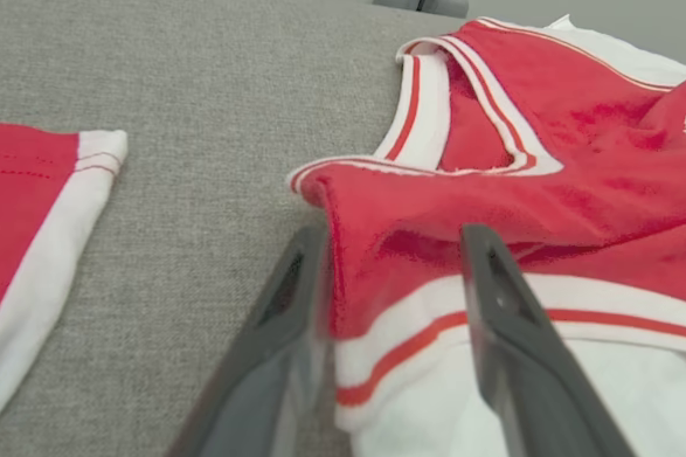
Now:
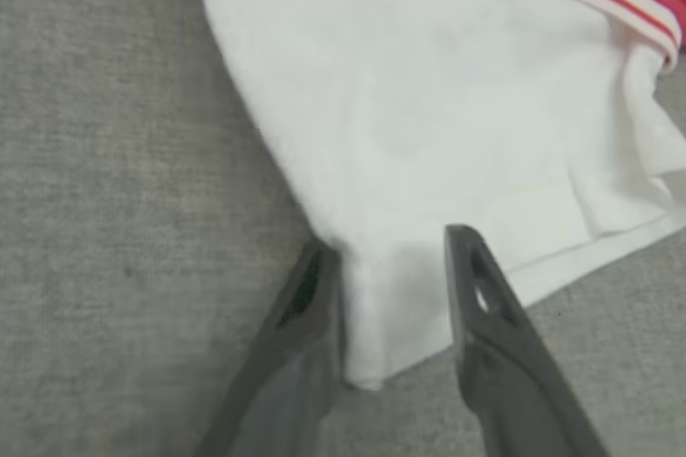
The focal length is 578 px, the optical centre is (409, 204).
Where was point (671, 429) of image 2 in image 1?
out of view
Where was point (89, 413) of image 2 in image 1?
out of view
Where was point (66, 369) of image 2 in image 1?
out of view
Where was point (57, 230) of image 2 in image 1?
out of view
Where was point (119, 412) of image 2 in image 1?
out of view
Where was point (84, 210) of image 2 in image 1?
out of view
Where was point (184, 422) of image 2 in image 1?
out of view
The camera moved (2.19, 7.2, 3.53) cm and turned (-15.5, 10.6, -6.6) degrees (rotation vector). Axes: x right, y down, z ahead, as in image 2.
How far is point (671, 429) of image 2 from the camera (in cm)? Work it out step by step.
In image 1: out of view, so can't triangulate
Depth ≈ 13.5 cm
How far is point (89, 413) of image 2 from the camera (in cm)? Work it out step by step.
In image 1: out of view, so can't triangulate
Depth ≈ 8.0 cm
